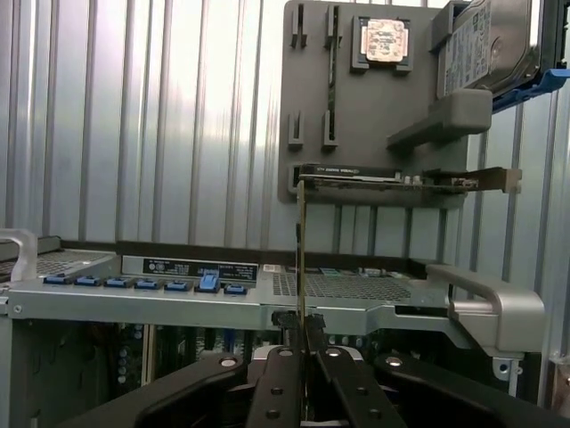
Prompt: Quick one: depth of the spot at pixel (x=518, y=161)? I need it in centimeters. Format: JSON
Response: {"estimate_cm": 39.8}

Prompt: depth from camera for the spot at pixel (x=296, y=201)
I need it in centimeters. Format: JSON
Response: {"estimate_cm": 38.1}

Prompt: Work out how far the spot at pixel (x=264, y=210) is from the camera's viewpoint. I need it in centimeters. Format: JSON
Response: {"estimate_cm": 38.2}

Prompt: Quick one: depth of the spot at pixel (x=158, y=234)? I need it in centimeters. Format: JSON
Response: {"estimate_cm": 37.9}

